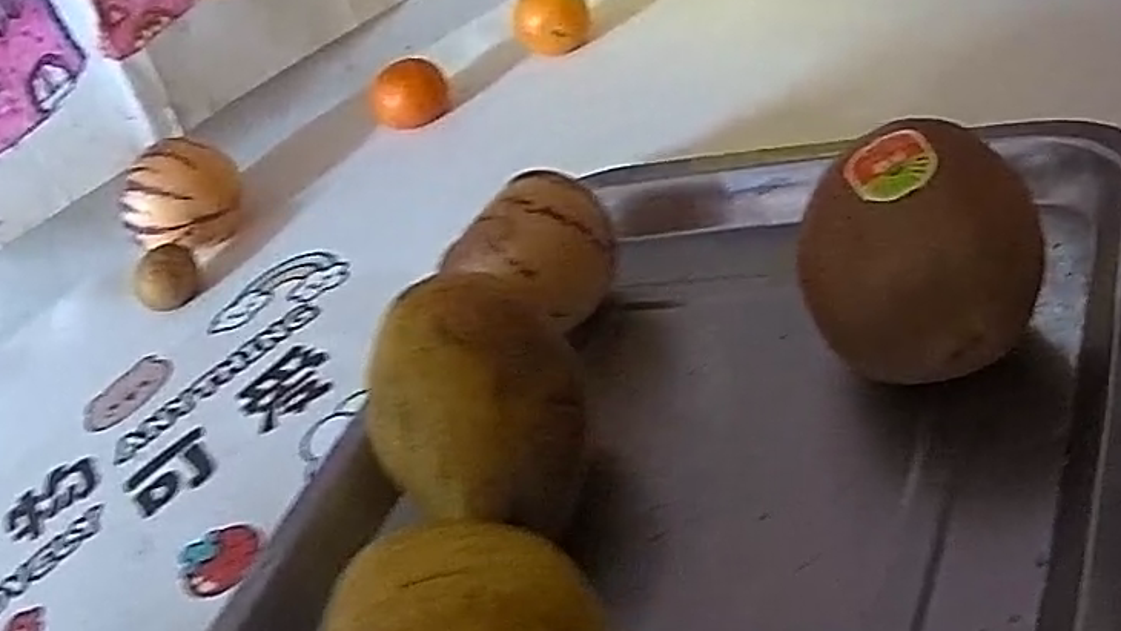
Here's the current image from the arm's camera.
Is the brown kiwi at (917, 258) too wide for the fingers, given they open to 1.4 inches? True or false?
True

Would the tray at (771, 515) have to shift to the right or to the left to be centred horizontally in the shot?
left

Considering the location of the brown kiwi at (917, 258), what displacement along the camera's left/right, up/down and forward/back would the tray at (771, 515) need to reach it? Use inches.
1.1 right, 2.1 up and 0.7 back

